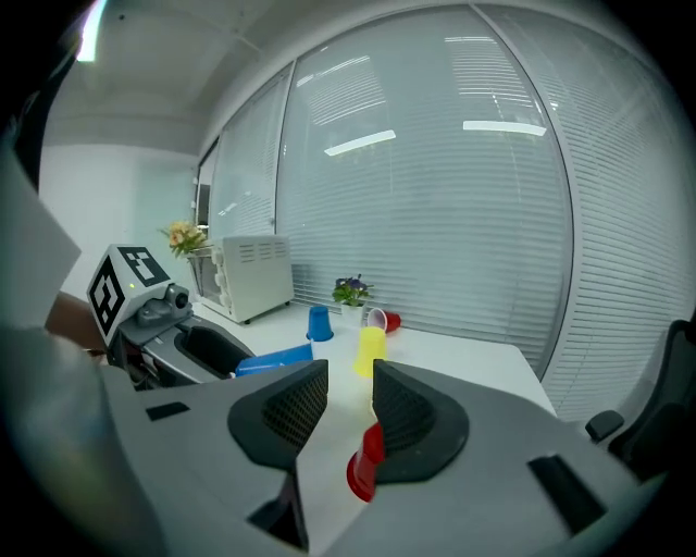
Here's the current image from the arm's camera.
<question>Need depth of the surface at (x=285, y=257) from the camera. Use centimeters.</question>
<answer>About 57.6 cm from the camera.</answer>
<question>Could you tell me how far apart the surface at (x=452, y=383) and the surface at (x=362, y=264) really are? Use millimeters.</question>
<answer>488 mm or so.</answer>
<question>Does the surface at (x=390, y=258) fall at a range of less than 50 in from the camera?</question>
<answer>Yes.</answer>
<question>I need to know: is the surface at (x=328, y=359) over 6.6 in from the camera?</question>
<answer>Yes.</answer>
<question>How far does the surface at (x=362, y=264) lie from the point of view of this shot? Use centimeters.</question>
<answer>54.6 cm from the camera.</answer>
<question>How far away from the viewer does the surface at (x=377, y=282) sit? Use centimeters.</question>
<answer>Its depth is about 52.6 cm.</answer>
